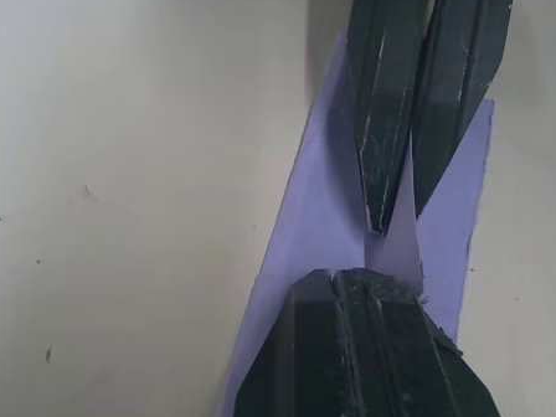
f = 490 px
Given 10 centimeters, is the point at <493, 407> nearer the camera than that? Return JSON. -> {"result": true}
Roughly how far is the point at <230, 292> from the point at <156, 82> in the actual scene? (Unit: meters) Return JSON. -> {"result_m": 0.051}
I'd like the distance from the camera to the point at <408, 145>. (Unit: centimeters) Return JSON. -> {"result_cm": 9.8}
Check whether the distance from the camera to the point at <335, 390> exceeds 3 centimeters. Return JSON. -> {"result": true}
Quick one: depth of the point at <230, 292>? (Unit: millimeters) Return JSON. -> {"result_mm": 96}
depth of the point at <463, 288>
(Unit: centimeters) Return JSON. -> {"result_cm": 10.4}
